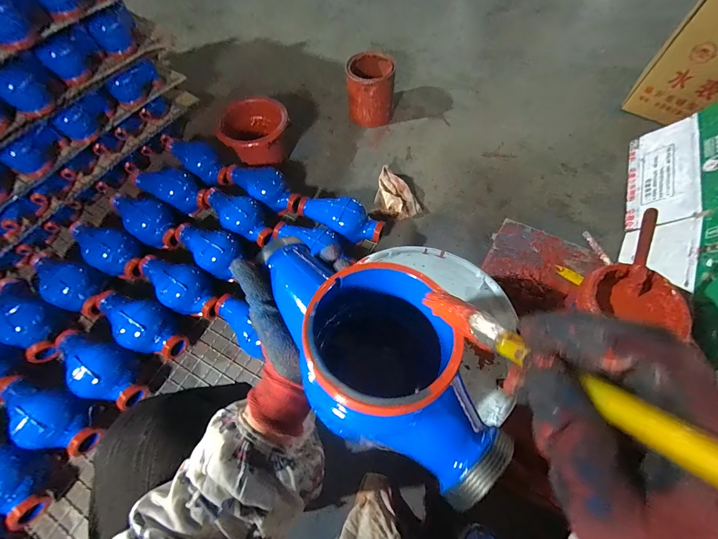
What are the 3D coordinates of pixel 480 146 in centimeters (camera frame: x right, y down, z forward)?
(41.1, -41.6, 103.8)

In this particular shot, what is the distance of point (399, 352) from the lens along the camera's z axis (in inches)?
10.49

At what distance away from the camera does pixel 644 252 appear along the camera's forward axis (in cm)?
47.4

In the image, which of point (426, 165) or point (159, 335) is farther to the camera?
point (426, 165)

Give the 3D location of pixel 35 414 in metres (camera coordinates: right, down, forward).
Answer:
(-0.647, 0.289, 0.616)

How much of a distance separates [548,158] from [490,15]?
81.4 cm

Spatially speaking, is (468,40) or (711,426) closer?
(711,426)

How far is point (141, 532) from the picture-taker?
238 mm

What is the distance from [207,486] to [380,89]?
3.680 feet

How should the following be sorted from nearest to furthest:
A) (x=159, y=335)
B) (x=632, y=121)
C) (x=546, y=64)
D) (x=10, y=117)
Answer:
(x=159, y=335) → (x=10, y=117) → (x=632, y=121) → (x=546, y=64)

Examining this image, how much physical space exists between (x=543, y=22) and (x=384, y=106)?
857mm

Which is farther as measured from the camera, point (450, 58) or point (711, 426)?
point (450, 58)

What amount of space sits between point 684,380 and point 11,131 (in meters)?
1.366

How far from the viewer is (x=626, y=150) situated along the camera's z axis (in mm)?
979

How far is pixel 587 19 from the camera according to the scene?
4.157 feet

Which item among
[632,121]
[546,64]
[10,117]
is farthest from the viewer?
[546,64]

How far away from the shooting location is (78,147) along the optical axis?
0.976 meters

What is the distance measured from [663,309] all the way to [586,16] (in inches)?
56.72

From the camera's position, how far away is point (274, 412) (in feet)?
0.897

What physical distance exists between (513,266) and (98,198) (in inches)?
52.29

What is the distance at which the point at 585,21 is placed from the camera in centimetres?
126.4

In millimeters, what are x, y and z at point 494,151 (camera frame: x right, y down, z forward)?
(451, -394, 1025)

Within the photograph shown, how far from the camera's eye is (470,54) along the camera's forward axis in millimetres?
1284
